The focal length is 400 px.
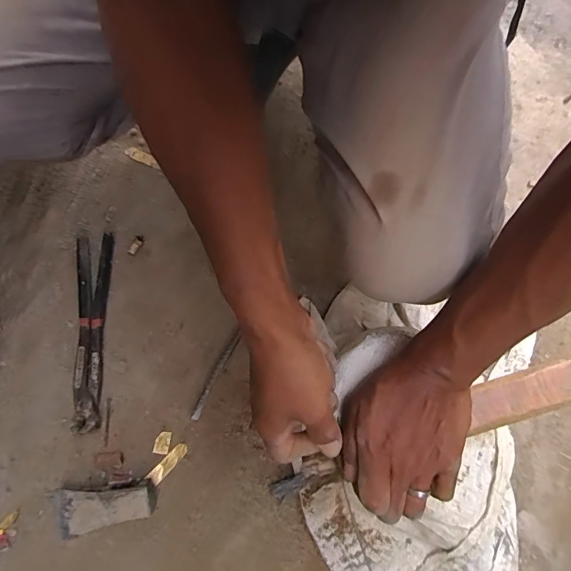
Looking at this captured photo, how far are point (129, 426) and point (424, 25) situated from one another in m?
0.480

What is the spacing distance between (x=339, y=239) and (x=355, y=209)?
26.7 centimetres

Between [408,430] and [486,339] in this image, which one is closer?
[486,339]

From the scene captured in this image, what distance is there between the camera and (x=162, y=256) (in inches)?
21.15

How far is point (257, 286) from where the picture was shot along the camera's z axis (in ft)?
0.862

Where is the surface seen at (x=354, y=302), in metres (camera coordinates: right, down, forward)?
(0.086, 0.021, 0.501)

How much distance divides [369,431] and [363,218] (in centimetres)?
15.8

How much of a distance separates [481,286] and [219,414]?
335 mm

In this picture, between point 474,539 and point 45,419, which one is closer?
point 474,539

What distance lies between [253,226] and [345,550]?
368 mm

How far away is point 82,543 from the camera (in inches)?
16.76

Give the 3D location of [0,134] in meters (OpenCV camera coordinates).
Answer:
(-0.226, -0.120, 0.320)

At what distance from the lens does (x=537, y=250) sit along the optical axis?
0.725 feet

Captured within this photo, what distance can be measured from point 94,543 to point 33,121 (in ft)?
1.368

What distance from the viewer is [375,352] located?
360 mm

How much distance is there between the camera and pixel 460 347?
27.9 centimetres

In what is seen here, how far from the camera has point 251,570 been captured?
420 millimetres

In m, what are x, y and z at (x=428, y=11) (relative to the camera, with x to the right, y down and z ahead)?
(0.100, -0.192, 0.283)

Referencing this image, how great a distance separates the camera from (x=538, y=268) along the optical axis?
8.83 inches

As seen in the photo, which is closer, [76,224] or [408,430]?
[408,430]

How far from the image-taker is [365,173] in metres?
0.288

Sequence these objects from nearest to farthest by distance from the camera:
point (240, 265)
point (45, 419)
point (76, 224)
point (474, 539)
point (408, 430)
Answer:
point (240, 265)
point (408, 430)
point (474, 539)
point (45, 419)
point (76, 224)

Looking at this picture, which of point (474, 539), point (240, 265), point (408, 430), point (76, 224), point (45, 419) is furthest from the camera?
point (76, 224)
